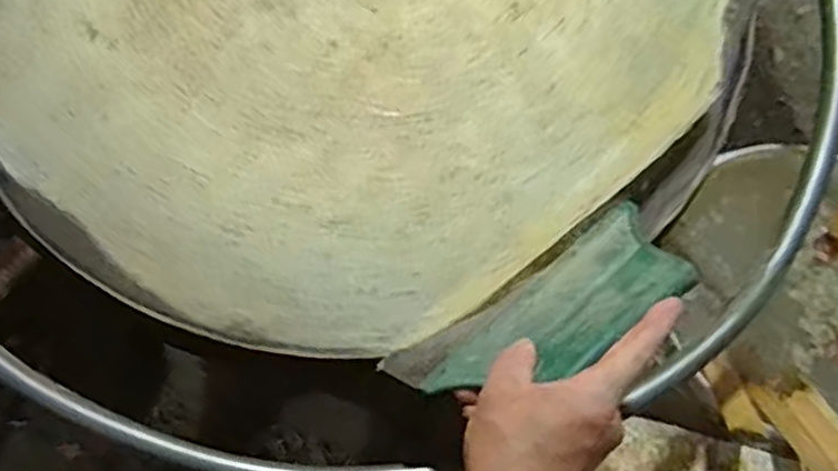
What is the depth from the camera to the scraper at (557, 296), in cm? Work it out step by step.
Edges: (388, 376), (637, 208)
True size parallel to the image plane: about 18.5 cm
Size in the image = sqrt((637 - 388)^2 + (376 - 208)^2) = 300 px
Focal length: about 730 px
Depth = focal length * true size / size in the image = 730 * 18.5 / 300 = 45.0 cm
